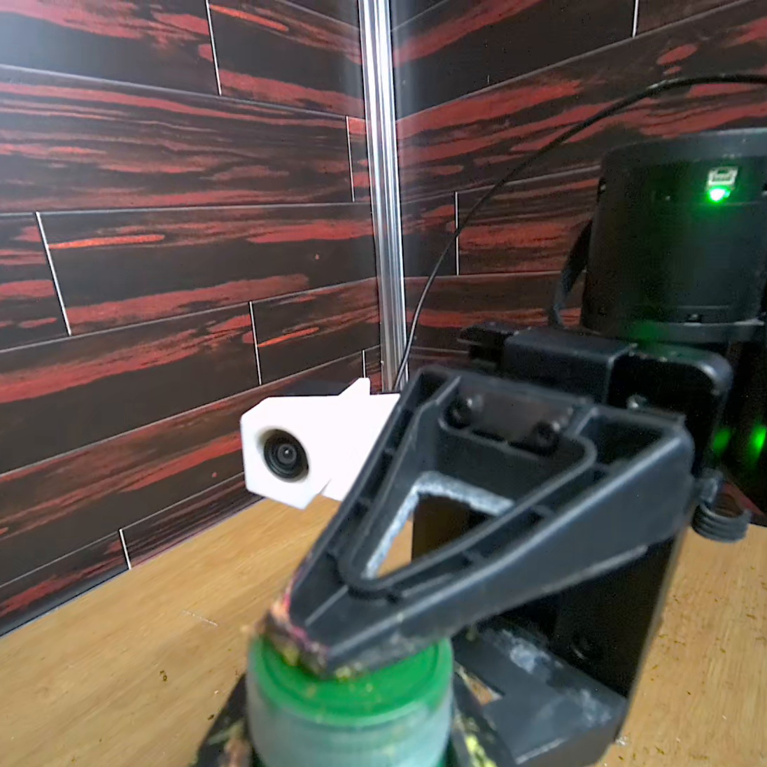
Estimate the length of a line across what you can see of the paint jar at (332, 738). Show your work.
Actual span: about 3.1 cm
Edges: (250, 737), (449, 740)
Span in pixels = sqrt((449 - 250)^2 + (740 - 737)^2) = 199 px
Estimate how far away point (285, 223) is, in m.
0.646
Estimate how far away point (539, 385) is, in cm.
11.8
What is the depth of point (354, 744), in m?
0.065
